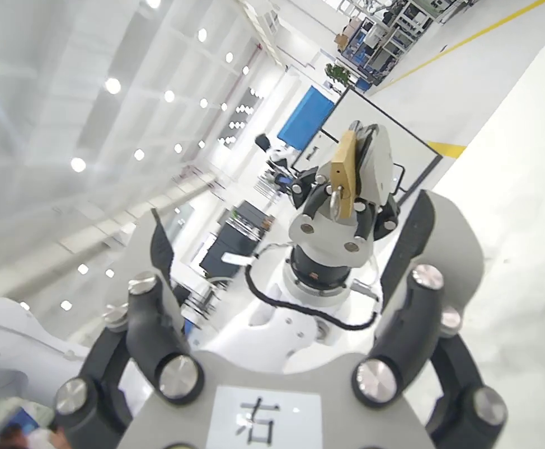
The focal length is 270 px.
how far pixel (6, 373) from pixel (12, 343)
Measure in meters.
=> Around 0.051 meters.
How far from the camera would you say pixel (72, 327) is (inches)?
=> Around 233.9 inches.
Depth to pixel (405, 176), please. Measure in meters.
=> Around 2.154 meters.
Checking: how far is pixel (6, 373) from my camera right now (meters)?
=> Around 0.395 meters.
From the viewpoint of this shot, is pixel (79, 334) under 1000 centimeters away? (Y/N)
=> Y.
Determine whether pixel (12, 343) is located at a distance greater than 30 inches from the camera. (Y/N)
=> N.
